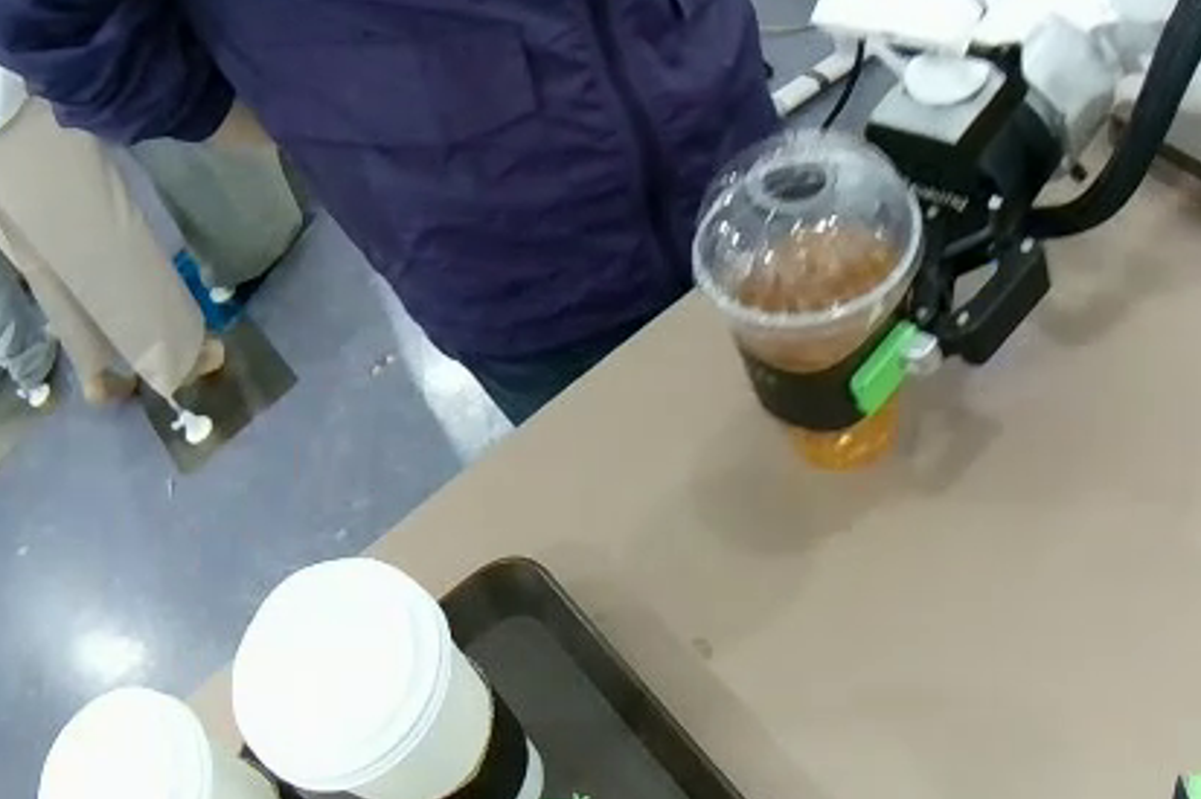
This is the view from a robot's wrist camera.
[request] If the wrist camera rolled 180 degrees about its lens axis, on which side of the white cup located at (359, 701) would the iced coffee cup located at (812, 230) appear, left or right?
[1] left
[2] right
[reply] 1
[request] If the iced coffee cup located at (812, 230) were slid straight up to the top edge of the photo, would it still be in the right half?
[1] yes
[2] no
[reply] 1
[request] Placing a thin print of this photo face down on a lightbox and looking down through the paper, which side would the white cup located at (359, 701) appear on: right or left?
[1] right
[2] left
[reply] 1
